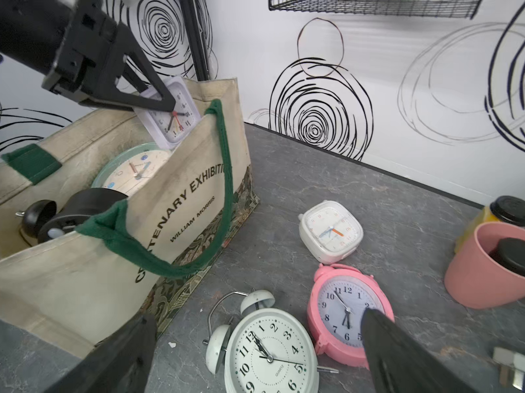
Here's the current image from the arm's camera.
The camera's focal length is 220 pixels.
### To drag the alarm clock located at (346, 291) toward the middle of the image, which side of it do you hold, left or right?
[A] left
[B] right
A

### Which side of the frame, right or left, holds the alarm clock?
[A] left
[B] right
B

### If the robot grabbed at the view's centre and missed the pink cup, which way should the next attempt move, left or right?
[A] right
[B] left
A

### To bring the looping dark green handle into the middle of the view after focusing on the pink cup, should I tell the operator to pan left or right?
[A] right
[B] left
B

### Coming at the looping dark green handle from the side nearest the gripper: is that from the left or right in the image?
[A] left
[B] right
B

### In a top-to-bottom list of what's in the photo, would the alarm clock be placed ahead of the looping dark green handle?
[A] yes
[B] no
B

